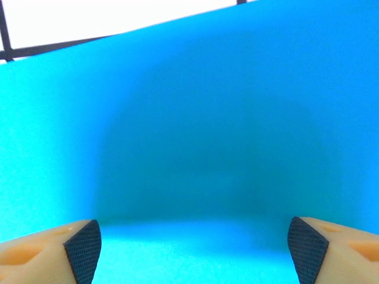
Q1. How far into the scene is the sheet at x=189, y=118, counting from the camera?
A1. 10cm or so.

